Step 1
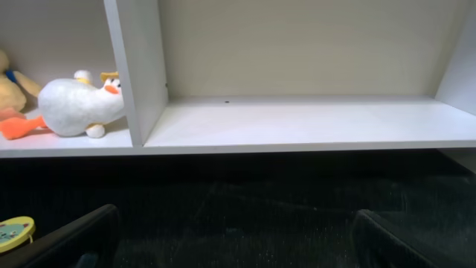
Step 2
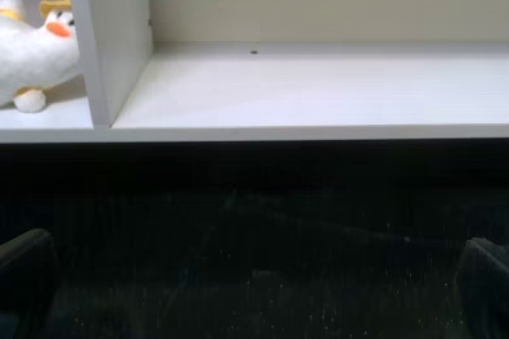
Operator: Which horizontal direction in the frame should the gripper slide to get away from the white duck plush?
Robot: right
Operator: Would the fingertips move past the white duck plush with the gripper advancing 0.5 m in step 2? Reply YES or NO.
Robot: YES
